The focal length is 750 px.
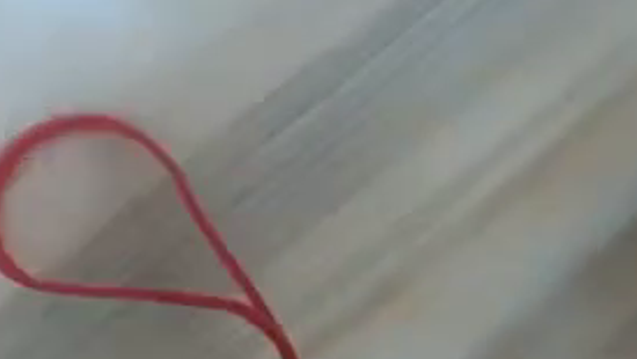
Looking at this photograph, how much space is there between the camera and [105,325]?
11.4 centimetres

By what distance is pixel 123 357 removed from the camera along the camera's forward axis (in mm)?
115

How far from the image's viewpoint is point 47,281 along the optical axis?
0.364 feet

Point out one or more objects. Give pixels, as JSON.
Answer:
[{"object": "thin red rubber band", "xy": [79, 123]}]

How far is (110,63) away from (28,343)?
0.045 m

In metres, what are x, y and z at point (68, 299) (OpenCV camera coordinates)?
(-0.039, 0.019, 0.112)

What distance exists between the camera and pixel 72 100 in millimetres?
109

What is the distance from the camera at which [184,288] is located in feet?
0.380

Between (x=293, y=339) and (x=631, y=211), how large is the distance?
60mm

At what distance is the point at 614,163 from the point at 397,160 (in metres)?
0.037

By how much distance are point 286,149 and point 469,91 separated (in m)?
0.030

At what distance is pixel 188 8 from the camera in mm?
112

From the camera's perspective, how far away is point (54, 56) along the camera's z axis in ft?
0.356

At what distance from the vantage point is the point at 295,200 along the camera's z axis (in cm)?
11.8

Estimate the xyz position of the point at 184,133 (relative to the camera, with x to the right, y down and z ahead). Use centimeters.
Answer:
(-2.1, -0.7, 11.4)
